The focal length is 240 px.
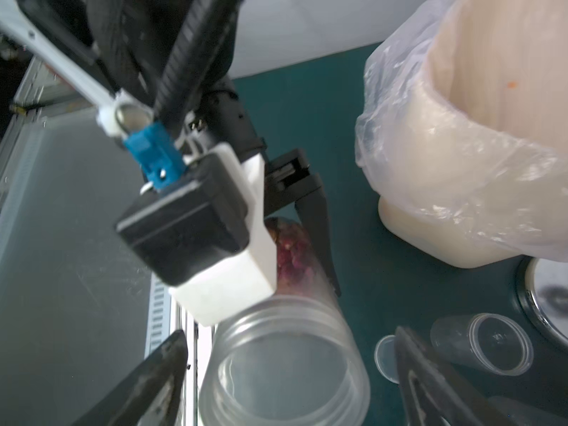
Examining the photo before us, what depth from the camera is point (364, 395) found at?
9.1 cm

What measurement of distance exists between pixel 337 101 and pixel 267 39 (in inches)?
9.37

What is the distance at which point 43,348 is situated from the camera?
0.425 metres

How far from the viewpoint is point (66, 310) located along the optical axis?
0.445 meters

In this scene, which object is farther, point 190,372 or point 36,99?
point 36,99

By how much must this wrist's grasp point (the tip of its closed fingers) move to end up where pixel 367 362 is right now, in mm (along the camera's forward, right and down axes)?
(255, 120, 155)

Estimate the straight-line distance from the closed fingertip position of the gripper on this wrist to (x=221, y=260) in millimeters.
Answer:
49

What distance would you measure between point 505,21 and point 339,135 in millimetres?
297

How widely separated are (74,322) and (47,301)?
3.15 inches

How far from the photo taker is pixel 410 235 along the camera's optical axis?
1.209 ft

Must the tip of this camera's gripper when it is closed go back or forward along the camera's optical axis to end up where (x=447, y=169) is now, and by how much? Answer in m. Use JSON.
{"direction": "forward", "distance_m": 0.095}

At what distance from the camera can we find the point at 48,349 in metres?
0.423

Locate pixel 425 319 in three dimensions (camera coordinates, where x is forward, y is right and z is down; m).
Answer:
(0.362, 0.216, 0.150)

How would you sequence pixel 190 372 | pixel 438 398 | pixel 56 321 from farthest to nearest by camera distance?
pixel 56 321 > pixel 190 372 > pixel 438 398

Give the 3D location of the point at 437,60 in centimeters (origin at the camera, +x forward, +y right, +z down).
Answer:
(21.9, 14.5, -13.4)

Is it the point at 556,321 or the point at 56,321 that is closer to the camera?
the point at 556,321

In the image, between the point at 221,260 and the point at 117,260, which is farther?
the point at 117,260

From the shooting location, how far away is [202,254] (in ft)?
0.226

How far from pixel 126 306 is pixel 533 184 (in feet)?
1.818

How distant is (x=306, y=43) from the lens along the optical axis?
0.619 metres

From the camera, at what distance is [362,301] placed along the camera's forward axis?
0.384 meters

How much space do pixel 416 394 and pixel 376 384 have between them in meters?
0.330

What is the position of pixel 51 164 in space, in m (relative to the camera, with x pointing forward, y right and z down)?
(0.605, -0.580, -0.114)

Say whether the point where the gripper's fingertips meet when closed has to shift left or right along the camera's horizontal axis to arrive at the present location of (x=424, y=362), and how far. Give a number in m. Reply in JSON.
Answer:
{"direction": "right", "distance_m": 0.039}

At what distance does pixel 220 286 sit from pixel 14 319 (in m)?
0.627

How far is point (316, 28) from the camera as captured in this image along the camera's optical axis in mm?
590

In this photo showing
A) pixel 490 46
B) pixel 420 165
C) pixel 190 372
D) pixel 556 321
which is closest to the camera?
pixel 190 372
